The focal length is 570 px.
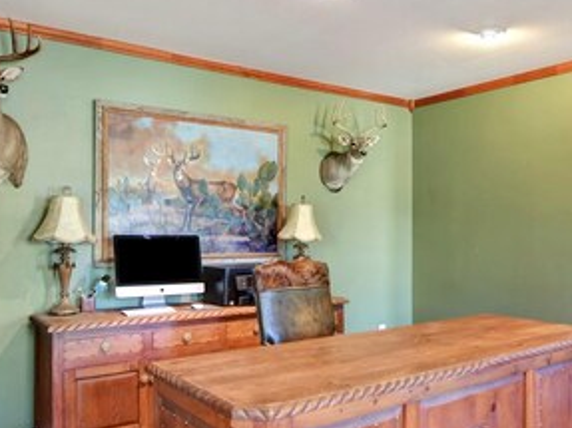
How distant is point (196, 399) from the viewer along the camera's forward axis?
1.77m

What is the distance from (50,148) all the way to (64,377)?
4.56 ft

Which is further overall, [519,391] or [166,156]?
[166,156]

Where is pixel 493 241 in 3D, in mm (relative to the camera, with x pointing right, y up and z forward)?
(1737, -234, 4556)

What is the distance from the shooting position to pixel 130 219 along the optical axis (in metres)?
4.02

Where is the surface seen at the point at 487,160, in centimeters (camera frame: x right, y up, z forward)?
(171, 45, 462)

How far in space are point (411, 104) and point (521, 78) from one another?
1249 millimetres

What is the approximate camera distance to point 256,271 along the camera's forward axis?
294 cm

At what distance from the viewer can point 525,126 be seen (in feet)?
14.1

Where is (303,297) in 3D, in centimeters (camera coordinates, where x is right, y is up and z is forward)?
(10, -41, 282)

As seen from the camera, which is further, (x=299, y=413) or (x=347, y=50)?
(x=347, y=50)

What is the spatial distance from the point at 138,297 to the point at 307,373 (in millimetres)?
2283

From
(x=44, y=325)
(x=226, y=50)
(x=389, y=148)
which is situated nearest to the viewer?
(x=44, y=325)

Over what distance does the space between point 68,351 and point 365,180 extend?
9.24 feet

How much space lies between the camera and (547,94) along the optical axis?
162 inches

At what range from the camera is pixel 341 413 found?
5.72 feet

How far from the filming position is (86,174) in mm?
3912

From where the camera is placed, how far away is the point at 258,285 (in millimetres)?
2886

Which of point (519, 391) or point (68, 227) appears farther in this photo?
point (68, 227)

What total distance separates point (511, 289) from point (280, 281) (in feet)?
7.63

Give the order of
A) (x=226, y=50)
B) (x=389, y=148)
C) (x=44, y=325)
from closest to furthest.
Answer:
(x=44, y=325)
(x=226, y=50)
(x=389, y=148)

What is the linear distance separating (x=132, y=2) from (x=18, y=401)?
2411 millimetres

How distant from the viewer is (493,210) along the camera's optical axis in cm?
456
